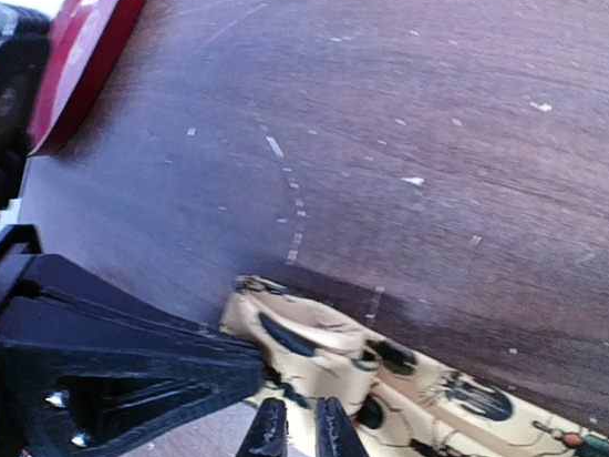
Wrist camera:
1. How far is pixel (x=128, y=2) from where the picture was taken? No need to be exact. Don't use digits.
Twenty-five centimetres
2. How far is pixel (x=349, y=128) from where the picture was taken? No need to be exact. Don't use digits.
Thirteen centimetres
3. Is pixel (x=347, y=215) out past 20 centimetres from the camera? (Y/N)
N
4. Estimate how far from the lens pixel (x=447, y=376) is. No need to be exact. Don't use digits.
Ten centimetres
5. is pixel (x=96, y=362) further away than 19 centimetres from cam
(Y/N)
N
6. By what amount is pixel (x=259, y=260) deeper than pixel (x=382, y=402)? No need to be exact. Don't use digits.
Four centimetres
